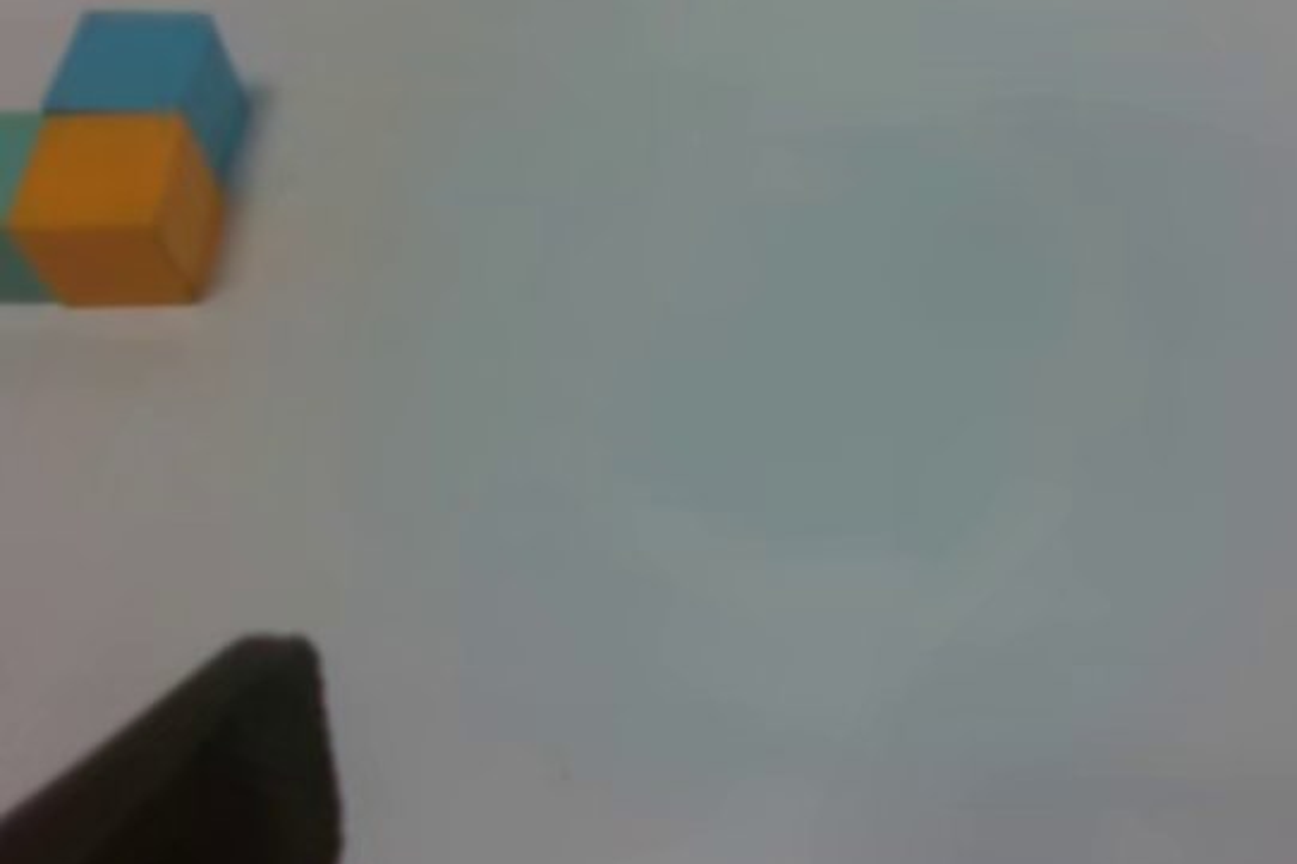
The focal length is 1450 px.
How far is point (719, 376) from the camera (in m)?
0.429
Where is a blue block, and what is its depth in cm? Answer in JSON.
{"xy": [130, 63], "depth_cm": 44.9}
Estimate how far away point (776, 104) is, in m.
0.493
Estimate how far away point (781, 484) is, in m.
0.407
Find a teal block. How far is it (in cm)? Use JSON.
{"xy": [17, 128], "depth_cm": 43.2}
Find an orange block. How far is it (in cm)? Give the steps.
Location: (113, 223)
Edges: (113, 117), (117, 306)
Span in the image = √((117 − 113)² + (306 − 117)²) = 189 px
True span ≈ 5.6 cm
Distance = focal length × true span ÷ span in the image = 1450 × 5.6 ÷ 189 = 43.0 cm
